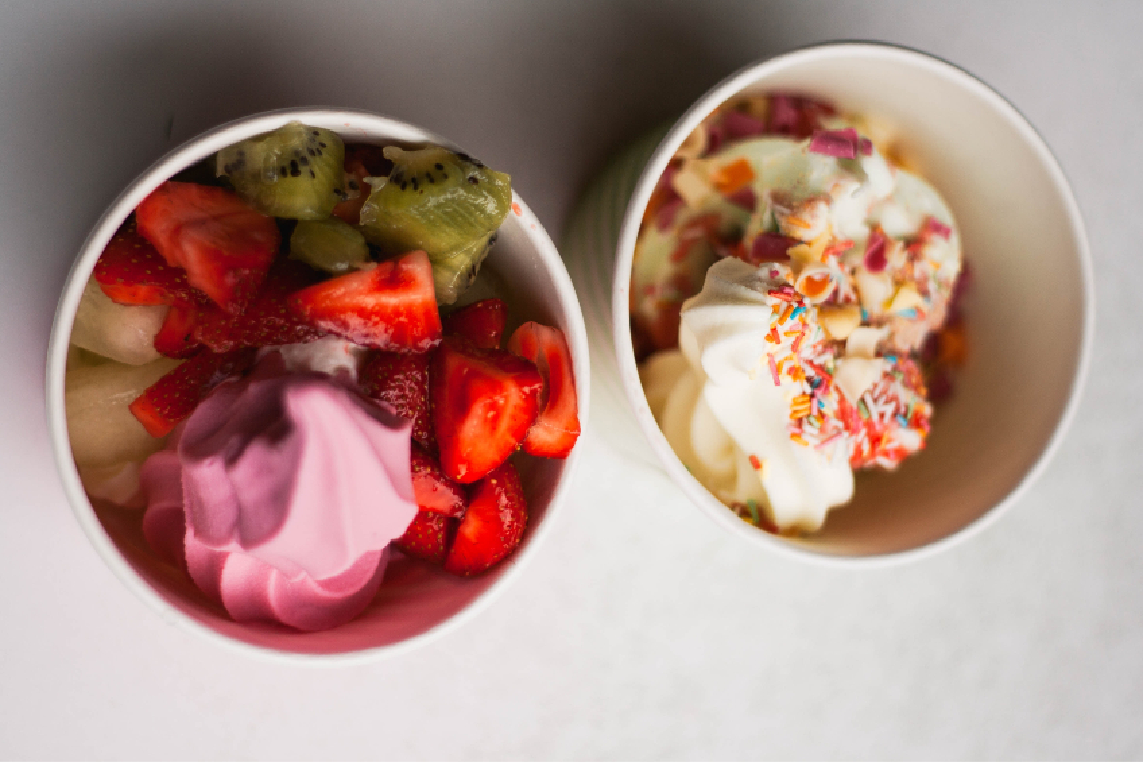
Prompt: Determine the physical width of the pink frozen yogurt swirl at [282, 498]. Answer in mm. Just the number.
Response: 48

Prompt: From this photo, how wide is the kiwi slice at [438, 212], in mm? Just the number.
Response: 24

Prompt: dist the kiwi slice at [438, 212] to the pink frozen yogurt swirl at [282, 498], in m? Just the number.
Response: 0.056

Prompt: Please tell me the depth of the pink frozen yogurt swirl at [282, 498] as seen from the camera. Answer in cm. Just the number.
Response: 17.2

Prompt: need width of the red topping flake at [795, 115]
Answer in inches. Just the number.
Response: 0.4

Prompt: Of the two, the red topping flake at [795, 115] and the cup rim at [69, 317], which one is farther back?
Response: red topping flake

